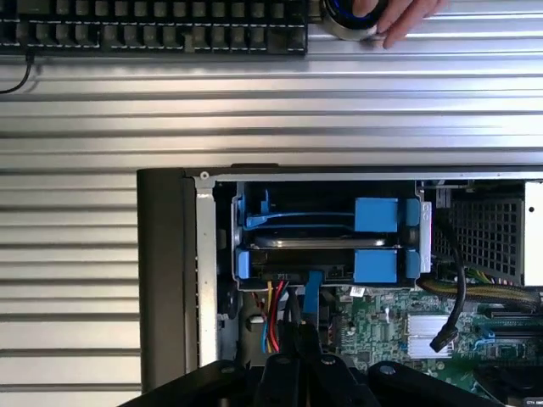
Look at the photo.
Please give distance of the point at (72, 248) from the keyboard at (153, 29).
Roughly 25.0 cm.

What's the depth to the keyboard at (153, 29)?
Roughly 32.7 cm.

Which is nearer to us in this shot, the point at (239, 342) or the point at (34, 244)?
The point at (239, 342).

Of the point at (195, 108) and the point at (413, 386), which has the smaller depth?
The point at (413, 386).

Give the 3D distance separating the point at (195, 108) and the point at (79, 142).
Roughly 13.5 cm.

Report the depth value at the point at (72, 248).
Roughly 37.1 cm.

